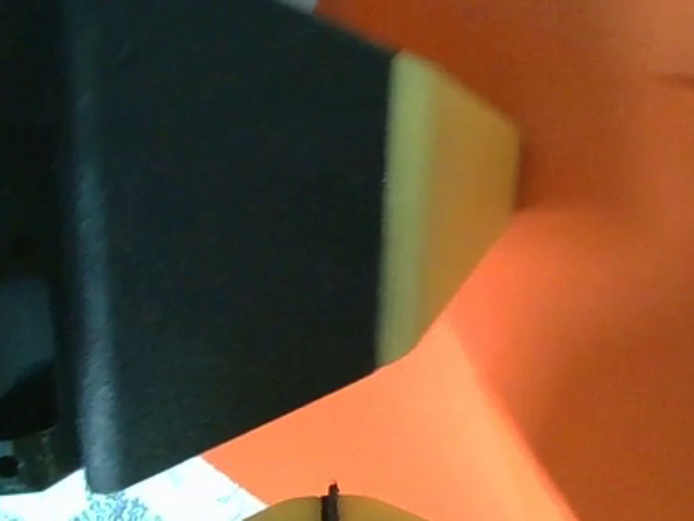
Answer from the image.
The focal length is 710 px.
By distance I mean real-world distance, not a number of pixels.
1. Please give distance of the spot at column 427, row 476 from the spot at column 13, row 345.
Approximately 79mm.
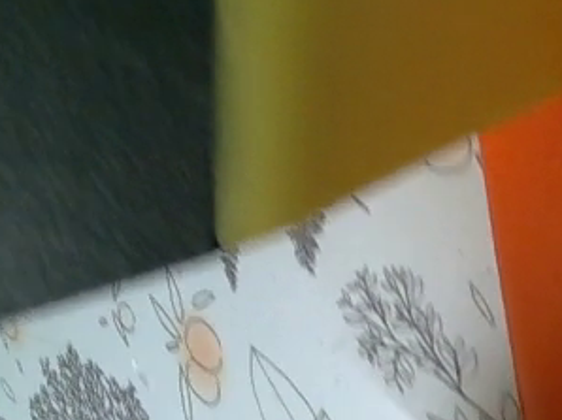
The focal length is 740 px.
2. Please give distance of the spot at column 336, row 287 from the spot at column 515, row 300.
Approximately 33mm.
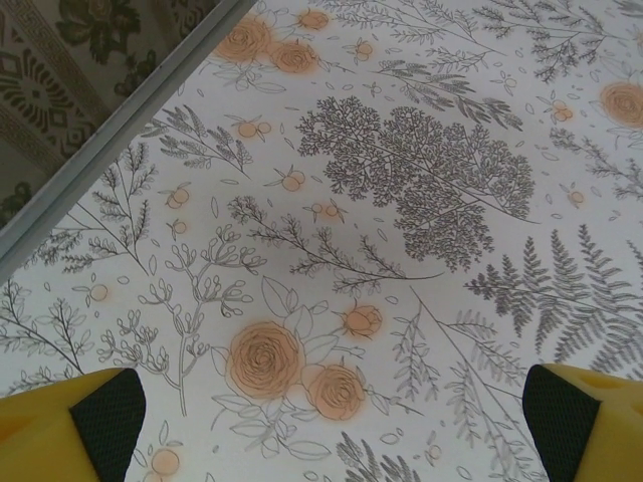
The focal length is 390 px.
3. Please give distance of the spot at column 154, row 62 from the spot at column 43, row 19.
Approximately 96mm.
